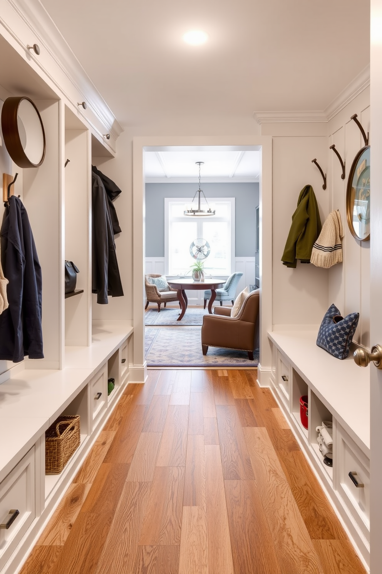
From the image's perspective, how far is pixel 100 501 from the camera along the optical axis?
193cm

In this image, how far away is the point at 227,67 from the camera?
2.65 meters

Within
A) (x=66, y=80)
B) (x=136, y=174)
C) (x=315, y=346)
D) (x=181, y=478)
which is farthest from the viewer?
(x=136, y=174)

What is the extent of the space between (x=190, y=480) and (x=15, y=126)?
6.68 ft

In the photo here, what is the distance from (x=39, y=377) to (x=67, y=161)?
5.24 feet

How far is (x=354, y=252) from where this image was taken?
2.99m

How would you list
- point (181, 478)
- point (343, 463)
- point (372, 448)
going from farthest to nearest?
point (181, 478) → point (343, 463) → point (372, 448)

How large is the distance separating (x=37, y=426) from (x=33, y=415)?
5.0 inches

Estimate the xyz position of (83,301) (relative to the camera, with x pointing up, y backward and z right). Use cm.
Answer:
(-11, -311, -83)

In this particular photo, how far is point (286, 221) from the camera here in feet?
11.9

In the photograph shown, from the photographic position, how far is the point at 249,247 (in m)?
8.38

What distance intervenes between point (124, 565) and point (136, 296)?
2.41m

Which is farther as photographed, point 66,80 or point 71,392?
point 66,80

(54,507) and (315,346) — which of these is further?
(315,346)

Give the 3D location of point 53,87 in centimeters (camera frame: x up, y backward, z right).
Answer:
(113, -229, -78)

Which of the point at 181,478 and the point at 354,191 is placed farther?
the point at 354,191

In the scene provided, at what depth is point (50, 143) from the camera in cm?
245

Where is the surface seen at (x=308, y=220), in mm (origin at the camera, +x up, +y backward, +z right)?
(563, -3439, 1003)

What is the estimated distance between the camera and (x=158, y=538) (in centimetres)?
167

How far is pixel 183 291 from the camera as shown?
702cm

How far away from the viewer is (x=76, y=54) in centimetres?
248

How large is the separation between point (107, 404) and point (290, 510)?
152 centimetres

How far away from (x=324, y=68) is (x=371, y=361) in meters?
2.32
